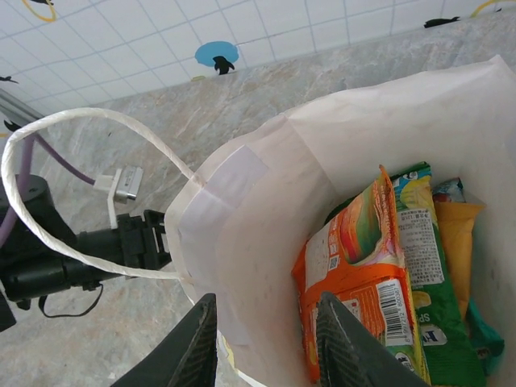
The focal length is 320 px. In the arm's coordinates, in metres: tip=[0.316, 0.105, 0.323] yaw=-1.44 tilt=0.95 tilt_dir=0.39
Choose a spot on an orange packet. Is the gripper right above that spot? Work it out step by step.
Orange packet: pixel (355, 282)
Spot straight below the gripper: (363, 336)
Error right in the picture ~ 0.014 m (as if seen from straight overhead; perspective puts the point's pixel left of the landing spot)
Error up in the picture ~ 0.030 m
Picture right, in the arm's axes = (cos(yaw), sin(yaw)) = (cos(-1.44), sin(-1.44)) = (0.130, -0.991)
Picture up, in the arm's axes = (-sin(yaw), cos(yaw)) = (0.991, 0.130)
Move = error right * picture right + error up * picture up = 0.014 * (0.130, -0.991) + 0.030 * (0.991, 0.130) = (0.032, -0.010) m
New position = tip + move = (0.316, 0.105) + (0.032, -0.010) = (0.348, 0.095) m
Length of the move = sqrt(0.032**2 + (-0.010)**2) = 0.034 m
Lined up (within 0.02 m)? 0.034 >= 0.02, so no
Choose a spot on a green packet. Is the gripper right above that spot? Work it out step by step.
Green packet: pixel (427, 266)
Spot straight below the gripper: (363, 336)
Error right in the picture ~ 0.064 m
Error up in the picture ~ 0.041 m
Picture right, in the arm's axes = (cos(yaw), sin(yaw)) = (cos(-1.44), sin(-1.44)) = (0.130, -0.991)
Picture up, in the arm's axes = (-sin(yaw), cos(yaw)) = (0.991, 0.130)
Move = error right * picture right + error up * picture up = 0.064 * (0.130, -0.991) + 0.041 * (0.991, 0.130) = (0.049, -0.058) m
New position = tip + move = (0.316, 0.105) + (0.049, -0.058) = (0.365, 0.047) m
Length of the move = sqrt(0.049**2 + (-0.058)**2) = 0.076 m
Lined up (within 0.02 m)? 0.076 >= 0.02, so no
